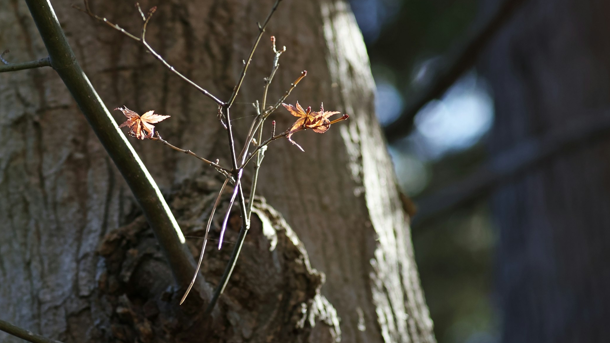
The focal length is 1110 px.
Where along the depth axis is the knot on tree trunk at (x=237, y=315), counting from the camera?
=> About 74.0 cm from the camera.
